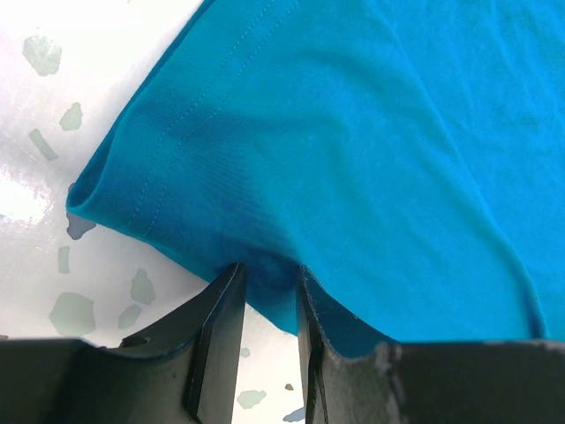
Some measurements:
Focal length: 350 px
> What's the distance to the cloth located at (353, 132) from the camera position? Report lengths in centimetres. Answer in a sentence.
The cloth located at (353, 132) appears at a camera distance of 15.6 cm.
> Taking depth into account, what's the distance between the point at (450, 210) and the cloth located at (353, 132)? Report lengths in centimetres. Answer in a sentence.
The direct distance between the point at (450, 210) and the cloth located at (353, 132) works out to 8.1 cm.
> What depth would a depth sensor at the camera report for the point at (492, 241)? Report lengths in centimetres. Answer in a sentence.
The distance between the lens and the point at (492, 241) is 21.5 cm.
